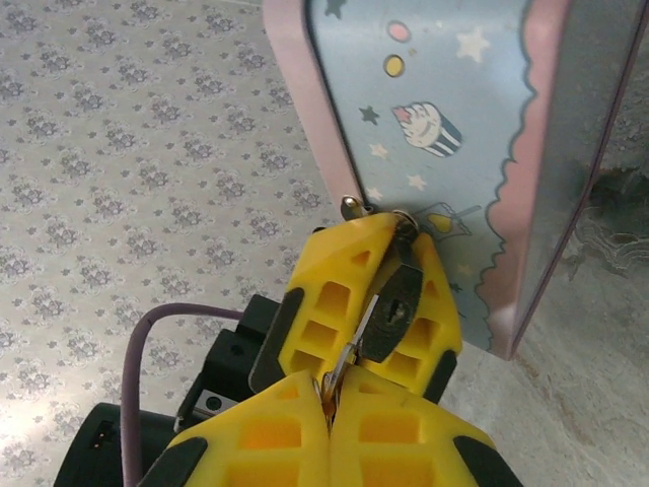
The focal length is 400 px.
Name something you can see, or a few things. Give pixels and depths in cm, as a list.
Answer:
- key (345, 357): 9.4 cm

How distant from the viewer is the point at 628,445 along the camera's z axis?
0.605 ft

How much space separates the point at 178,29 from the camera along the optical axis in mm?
690

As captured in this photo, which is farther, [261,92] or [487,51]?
[261,92]

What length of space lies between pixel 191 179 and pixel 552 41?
2.165 ft

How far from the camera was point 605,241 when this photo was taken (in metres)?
0.214

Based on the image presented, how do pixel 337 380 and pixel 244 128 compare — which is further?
pixel 244 128

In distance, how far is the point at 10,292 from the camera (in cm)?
62.8

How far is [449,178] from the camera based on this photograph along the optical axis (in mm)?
108

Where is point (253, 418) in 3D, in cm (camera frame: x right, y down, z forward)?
(-1.3, 3.2, 7.1)

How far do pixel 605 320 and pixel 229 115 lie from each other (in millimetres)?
629

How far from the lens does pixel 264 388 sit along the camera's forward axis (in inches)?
5.07

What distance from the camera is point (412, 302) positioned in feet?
0.375

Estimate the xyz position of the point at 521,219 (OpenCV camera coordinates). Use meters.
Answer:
(0.052, -0.006, 0.104)

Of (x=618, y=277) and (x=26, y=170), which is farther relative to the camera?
(x=26, y=170)

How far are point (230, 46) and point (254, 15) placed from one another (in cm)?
7.1

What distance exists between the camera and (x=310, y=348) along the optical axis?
0.128 meters

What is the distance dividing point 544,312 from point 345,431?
238mm
